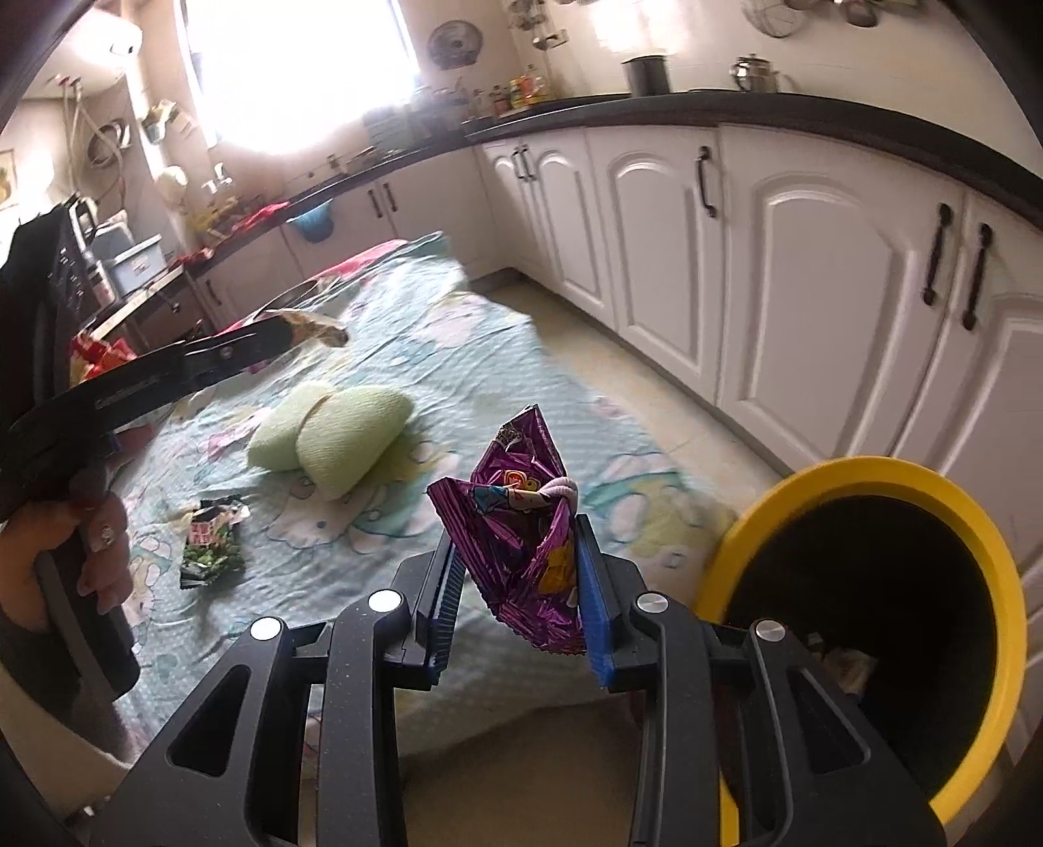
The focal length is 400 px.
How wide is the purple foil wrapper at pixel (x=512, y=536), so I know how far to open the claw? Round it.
Around 3 centimetres.

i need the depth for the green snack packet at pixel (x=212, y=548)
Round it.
Around 20 centimetres.

